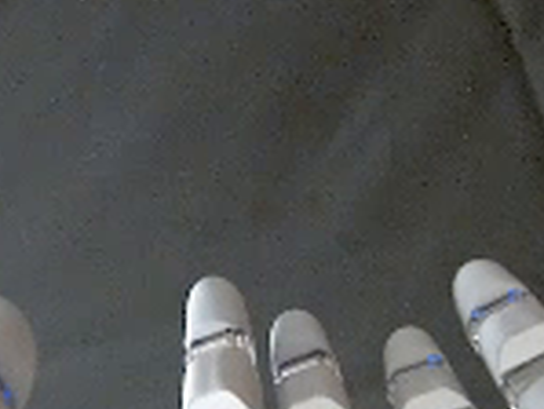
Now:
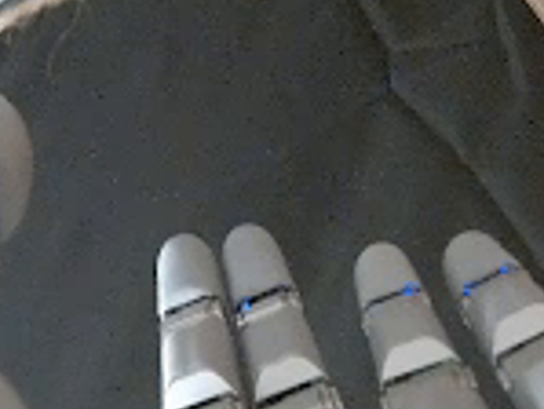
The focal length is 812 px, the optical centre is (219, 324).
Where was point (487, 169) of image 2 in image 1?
[534, 58]
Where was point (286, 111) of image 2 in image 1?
out of view
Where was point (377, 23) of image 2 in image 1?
out of view
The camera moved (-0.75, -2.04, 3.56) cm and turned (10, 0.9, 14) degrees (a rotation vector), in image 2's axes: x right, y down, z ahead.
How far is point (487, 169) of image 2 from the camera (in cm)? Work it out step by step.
In image 1: (534, 58)
Lens distortion: small, but non-square pixels can throw off triangulation
Estimated depth ≈ 52.9 cm
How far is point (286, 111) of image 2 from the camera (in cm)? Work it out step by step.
In image 1: out of view, so can't triangulate
Estimated depth ≈ 62.9 cm
